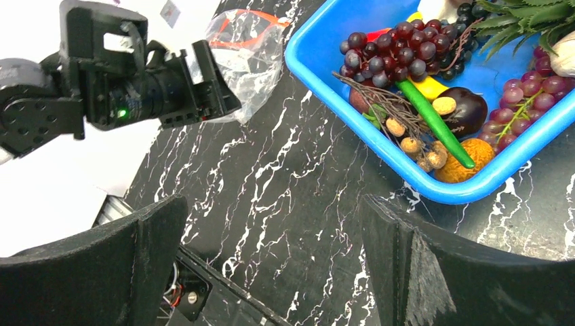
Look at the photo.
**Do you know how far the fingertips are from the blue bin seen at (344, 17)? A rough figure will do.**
36 cm

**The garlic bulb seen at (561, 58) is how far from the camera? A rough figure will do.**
29 cm

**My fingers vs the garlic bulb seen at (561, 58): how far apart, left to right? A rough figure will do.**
right: 28 cm

